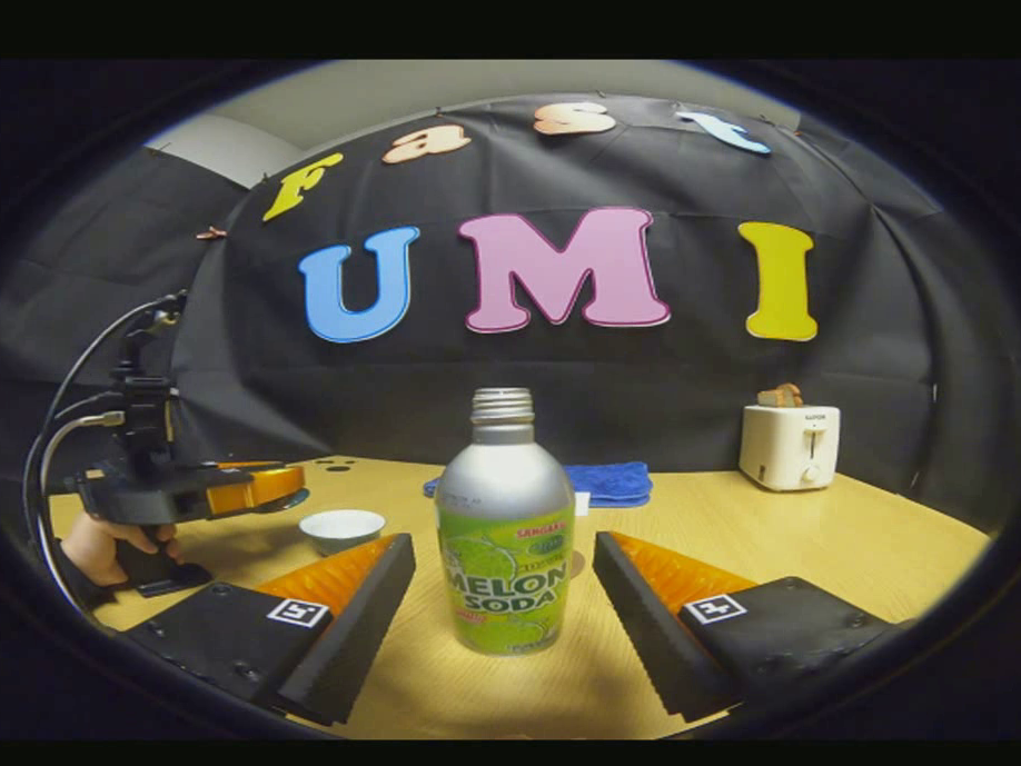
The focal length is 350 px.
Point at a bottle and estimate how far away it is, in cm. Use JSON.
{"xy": [504, 544], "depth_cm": 12.8}
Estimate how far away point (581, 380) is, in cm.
58.3
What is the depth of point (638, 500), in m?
0.431
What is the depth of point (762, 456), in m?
0.421
